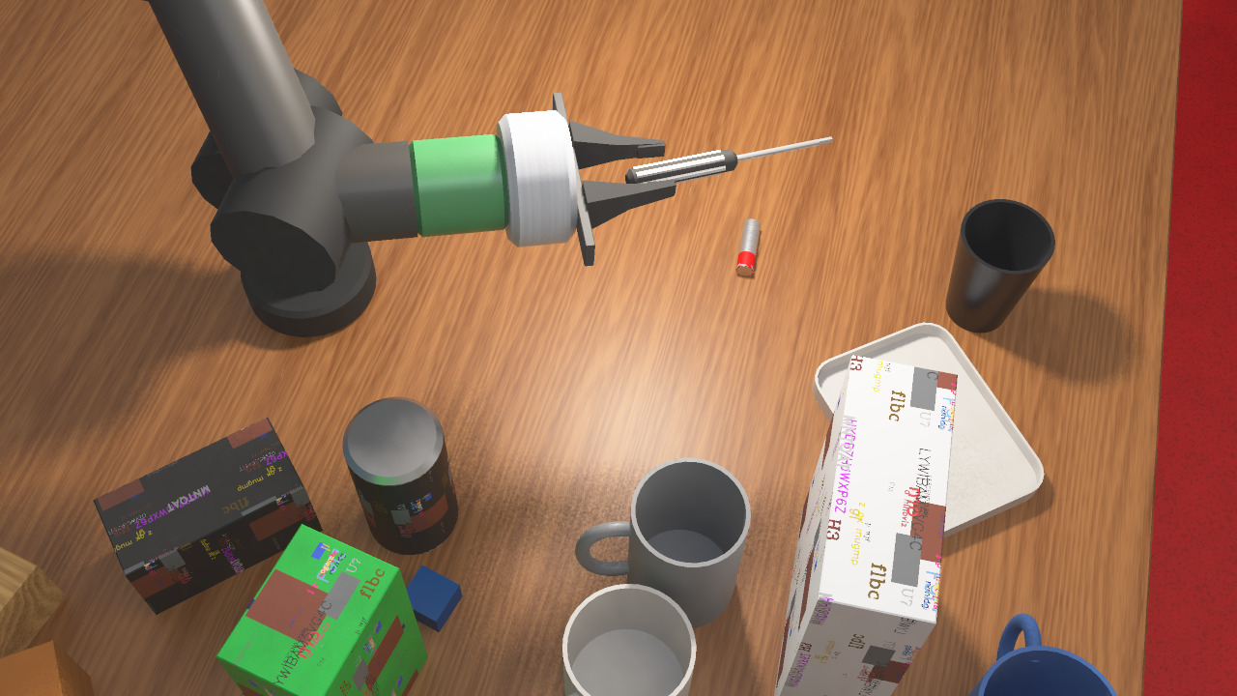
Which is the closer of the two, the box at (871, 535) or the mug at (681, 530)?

The box

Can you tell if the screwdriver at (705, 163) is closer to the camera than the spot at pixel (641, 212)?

Yes

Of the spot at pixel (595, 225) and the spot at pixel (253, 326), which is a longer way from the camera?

The spot at pixel (253, 326)

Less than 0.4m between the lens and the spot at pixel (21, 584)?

No

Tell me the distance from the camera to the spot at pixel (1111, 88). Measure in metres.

Roughly 1.195m

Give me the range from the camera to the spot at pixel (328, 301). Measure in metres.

Roughly 1.013m

